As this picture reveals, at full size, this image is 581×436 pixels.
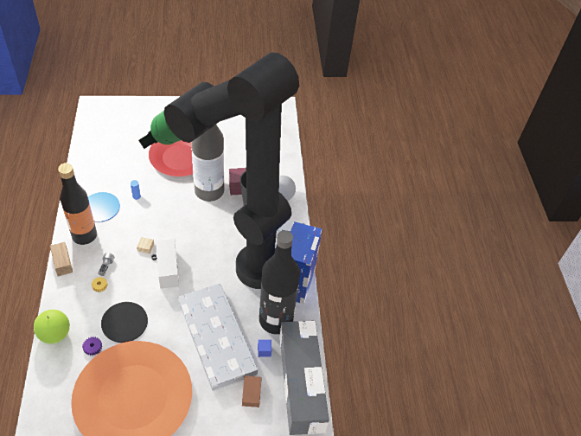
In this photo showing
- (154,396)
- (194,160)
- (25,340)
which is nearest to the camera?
(154,396)

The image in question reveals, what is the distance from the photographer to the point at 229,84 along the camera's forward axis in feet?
3.628

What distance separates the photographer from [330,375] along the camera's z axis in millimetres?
2159

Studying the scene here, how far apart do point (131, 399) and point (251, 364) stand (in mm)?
248

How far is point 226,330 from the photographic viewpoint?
140.5cm

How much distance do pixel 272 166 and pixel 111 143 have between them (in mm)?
695

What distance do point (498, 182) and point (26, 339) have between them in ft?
6.286

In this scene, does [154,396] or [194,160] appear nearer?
[154,396]

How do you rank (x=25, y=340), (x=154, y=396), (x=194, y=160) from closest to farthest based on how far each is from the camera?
(x=154, y=396) < (x=194, y=160) < (x=25, y=340)

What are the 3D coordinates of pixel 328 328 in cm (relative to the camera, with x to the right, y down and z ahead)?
(12.9, 37.8, 226.8)

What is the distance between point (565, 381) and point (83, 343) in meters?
1.608

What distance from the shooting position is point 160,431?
1.271 m

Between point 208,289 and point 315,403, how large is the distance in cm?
36.0

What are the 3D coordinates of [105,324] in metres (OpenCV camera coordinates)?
(-0.397, 0.230, 1.414)

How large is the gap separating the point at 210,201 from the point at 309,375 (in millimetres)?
552

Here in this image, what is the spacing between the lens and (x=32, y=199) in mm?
2526

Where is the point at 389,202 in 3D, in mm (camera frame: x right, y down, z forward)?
(395, -61, 2646)

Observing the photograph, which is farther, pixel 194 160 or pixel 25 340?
pixel 25 340

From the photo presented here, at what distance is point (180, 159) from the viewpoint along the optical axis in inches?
68.22

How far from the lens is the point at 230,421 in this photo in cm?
130.5

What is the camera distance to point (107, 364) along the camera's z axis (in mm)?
1350

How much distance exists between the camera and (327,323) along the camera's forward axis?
2278 mm

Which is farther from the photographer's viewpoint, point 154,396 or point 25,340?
point 25,340
